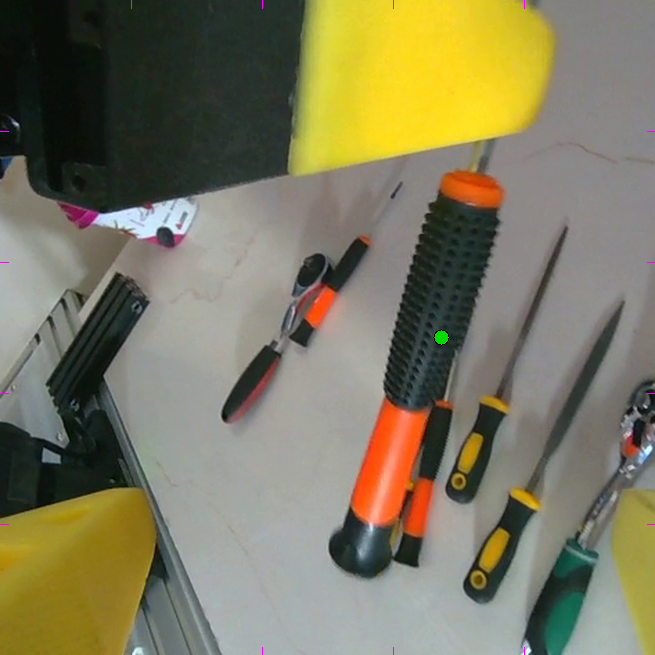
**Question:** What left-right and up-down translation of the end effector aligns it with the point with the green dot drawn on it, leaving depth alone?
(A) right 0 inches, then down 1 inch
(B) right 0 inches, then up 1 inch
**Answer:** B

